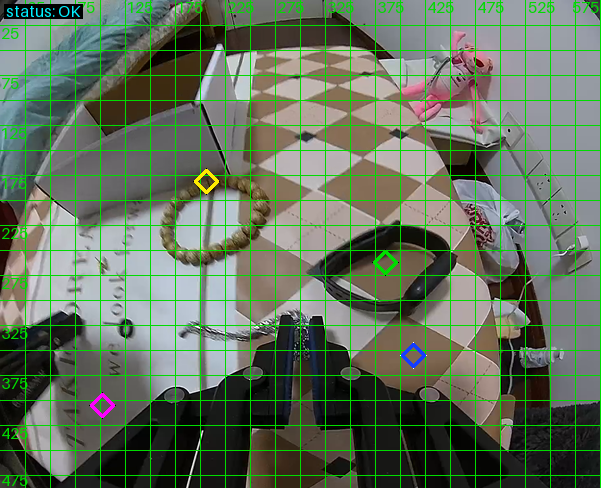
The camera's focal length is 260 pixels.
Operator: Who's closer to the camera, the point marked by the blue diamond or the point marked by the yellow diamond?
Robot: the point marked by the blue diamond
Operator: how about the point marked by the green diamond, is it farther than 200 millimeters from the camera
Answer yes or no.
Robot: no
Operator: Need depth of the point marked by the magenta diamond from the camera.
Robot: 115 millimeters
